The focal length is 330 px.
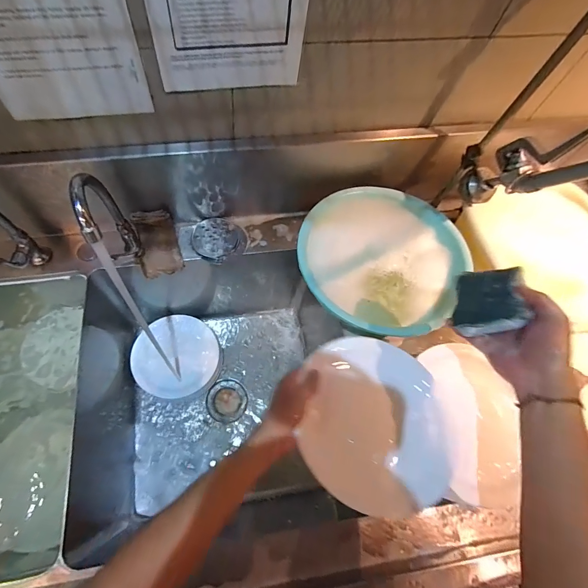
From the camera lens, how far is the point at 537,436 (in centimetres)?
38.5

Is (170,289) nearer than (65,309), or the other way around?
(65,309)

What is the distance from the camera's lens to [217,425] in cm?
90.0

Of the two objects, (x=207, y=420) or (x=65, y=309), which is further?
(x=207, y=420)

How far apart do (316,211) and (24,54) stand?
0.511 metres

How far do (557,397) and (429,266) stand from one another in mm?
343

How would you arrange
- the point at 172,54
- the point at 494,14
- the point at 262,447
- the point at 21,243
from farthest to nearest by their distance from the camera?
the point at 21,243 > the point at 494,14 > the point at 172,54 > the point at 262,447

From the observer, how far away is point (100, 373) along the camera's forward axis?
0.753m

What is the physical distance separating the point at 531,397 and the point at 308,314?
0.678 metres

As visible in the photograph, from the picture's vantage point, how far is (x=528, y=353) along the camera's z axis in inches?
15.97

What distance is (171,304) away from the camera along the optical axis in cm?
95.2

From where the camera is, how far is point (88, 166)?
0.563 metres

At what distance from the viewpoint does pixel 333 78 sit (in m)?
0.541

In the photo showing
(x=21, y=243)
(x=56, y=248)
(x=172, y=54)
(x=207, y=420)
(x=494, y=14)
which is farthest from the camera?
(x=207, y=420)

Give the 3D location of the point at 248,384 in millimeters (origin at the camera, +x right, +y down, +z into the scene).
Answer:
(-142, 266, 963)

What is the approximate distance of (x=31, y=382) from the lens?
1.874ft

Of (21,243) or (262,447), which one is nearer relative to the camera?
(262,447)

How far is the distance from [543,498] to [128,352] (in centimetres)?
86.6

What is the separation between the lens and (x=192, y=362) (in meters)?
0.877

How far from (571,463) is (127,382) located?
89.5 centimetres

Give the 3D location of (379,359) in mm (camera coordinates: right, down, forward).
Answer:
(127, 101, 532)

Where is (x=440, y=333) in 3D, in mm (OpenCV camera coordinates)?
(290, 81, 711)

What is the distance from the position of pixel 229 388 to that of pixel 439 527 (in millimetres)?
579
